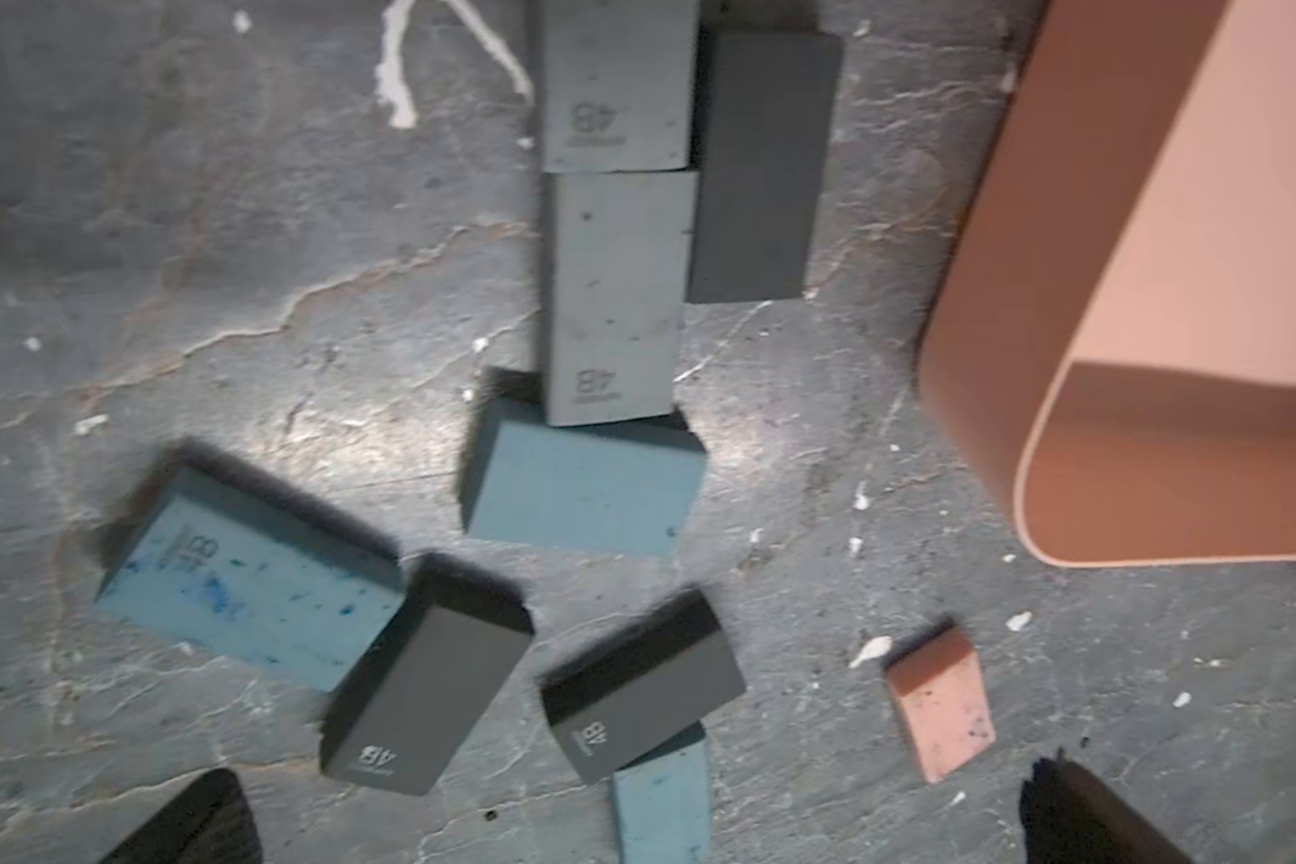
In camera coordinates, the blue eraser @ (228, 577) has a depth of 13.9 cm.
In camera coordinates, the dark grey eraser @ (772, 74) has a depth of 13.5 cm.
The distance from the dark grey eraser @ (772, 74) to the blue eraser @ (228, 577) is 12.1 cm.
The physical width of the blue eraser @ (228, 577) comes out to 2.7 cm.
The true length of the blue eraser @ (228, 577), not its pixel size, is 4.4 cm.
